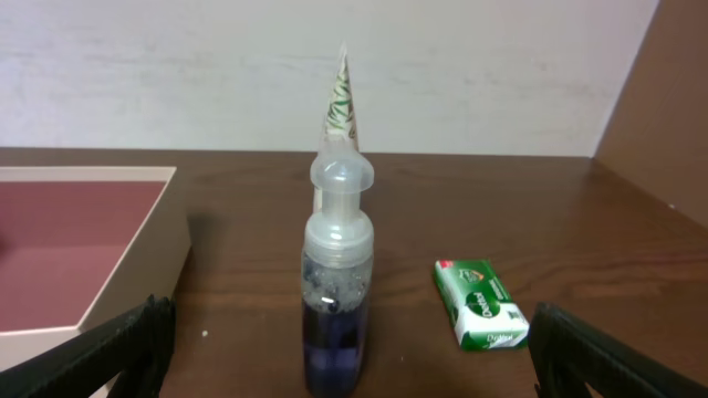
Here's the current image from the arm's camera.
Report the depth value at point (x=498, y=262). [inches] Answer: 15.4 inches.
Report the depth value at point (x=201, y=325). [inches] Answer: 11.6 inches.
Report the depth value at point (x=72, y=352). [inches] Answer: 2.6 inches.
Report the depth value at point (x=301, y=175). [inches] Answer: 21.3 inches.
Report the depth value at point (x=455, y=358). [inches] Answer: 11.1 inches.
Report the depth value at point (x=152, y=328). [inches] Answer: 3.4 inches.
